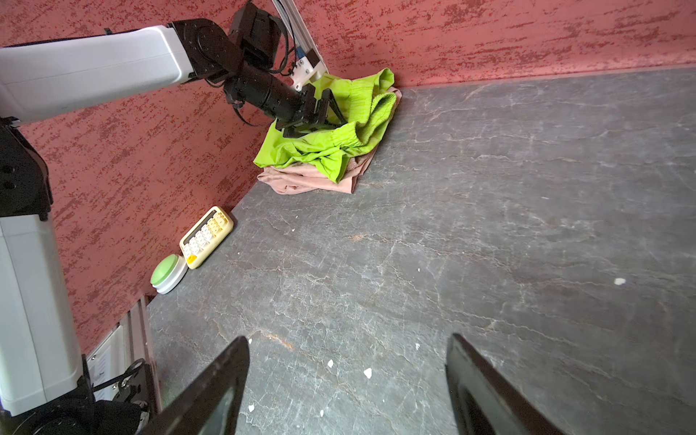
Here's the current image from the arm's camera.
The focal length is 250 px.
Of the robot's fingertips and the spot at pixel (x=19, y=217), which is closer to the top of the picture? the spot at pixel (x=19, y=217)
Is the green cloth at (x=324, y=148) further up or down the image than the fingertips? up
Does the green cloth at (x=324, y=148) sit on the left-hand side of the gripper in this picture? yes
